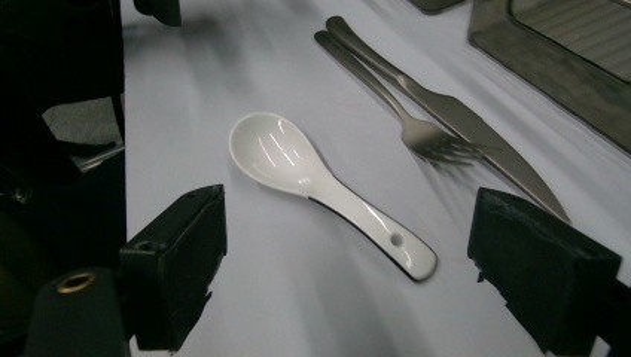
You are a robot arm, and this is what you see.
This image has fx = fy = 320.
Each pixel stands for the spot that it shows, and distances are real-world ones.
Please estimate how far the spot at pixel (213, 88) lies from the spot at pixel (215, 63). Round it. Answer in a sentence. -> The vector from the spot at pixel (213, 88) to the spot at pixel (215, 63) has a length of 4 centimeters.
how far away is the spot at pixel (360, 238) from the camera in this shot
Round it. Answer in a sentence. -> Along the camera's viewing axis, the spot at pixel (360, 238) is 16 centimeters out.
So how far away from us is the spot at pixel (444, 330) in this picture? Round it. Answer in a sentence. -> The spot at pixel (444, 330) appears at a camera distance of 13 centimeters.
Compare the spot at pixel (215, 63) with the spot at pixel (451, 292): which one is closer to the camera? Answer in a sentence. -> Comparing how far the spot at pixel (215, 63) and the spot at pixel (451, 292) are from the camera, the nearer is the spot at pixel (451, 292).
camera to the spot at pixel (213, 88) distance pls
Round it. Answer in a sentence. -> Seen from the camera, the spot at pixel (213, 88) lies at a depth of 26 centimeters.
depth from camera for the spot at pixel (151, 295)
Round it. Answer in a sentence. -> In camera coordinates, the spot at pixel (151, 295) has a depth of 6 centimeters.
